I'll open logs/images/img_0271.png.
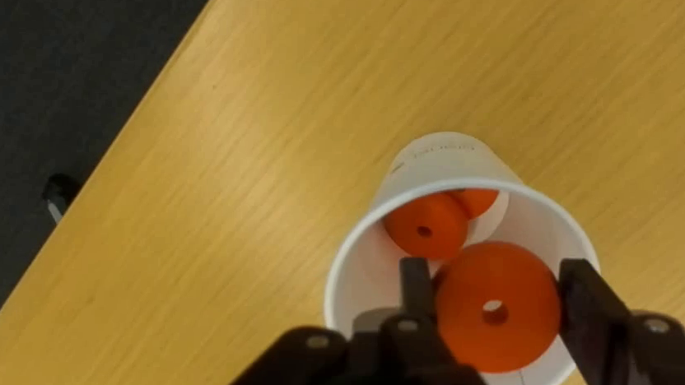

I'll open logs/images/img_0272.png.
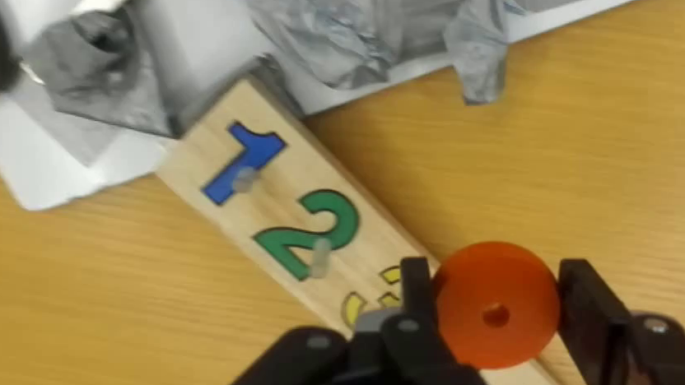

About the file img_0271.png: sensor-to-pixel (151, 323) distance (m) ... 0.34
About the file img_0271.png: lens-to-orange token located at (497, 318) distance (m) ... 0.16
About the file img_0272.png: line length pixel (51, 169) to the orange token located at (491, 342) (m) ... 0.20
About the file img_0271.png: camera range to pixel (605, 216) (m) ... 0.28
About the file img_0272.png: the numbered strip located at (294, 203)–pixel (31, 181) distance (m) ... 0.12
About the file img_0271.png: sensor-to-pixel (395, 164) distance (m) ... 0.26
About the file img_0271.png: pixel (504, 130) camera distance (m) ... 0.28
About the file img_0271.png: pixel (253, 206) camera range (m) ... 0.30
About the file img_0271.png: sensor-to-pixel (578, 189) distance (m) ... 0.28
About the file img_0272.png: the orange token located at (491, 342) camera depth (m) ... 0.16
